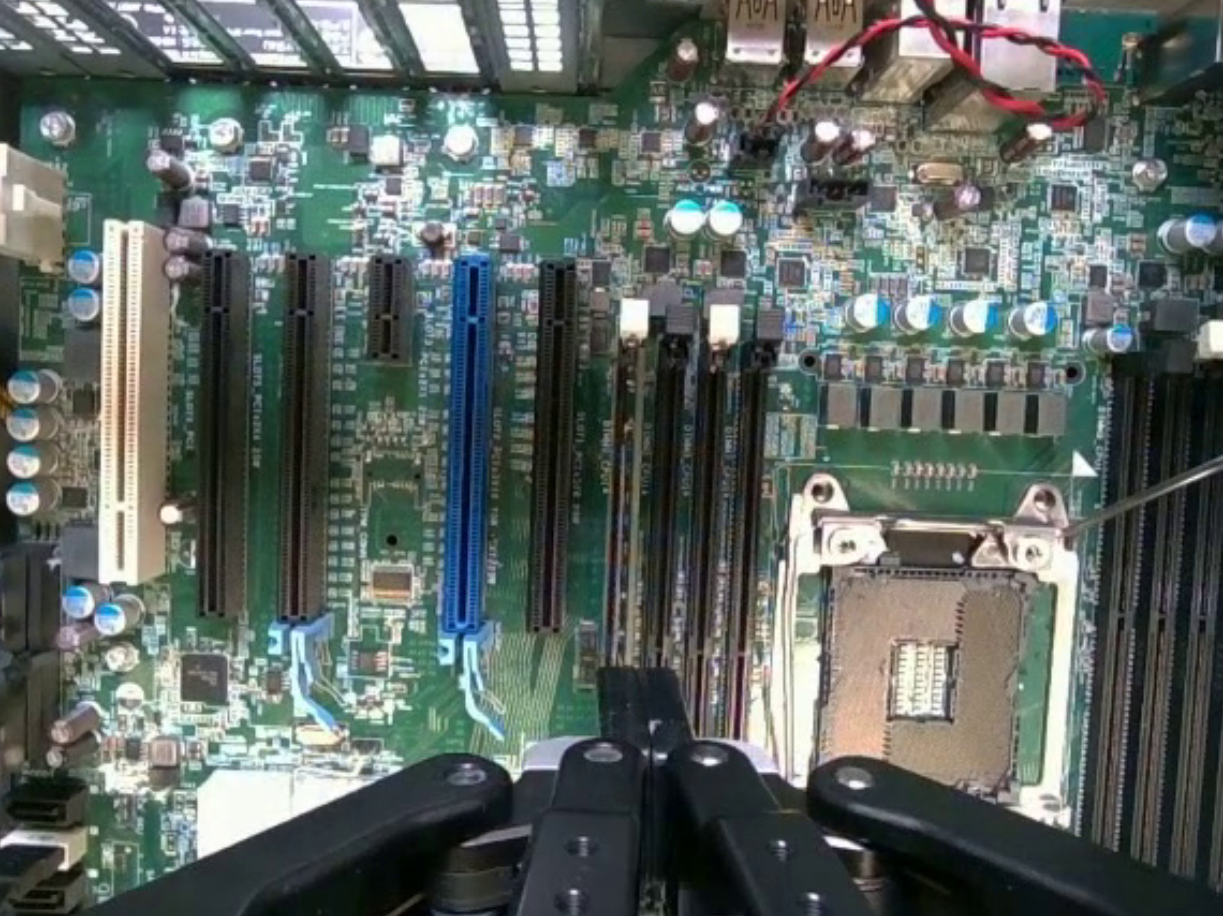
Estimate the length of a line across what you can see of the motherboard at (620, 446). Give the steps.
Actual size ≈ 27.1 cm
Opposite edges: (27, 486), (1112, 413)
Size in pixels = √((1112 − 27)² + (486 − 413)²) = 1087 px
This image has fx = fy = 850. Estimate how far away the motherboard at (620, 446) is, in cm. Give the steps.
Depth = focal length × actual size ÷ size in pixels = 850 × 27.1 ÷ 1087 = 21.2 cm
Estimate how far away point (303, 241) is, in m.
0.211
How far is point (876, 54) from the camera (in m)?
0.192
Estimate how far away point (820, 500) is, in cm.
21.2
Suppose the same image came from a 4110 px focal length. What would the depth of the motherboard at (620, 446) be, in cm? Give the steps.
Depth = focal length × actual size ÷ size in pixels = 4110 × 27.1 ÷ 1087 = 102.5 cm
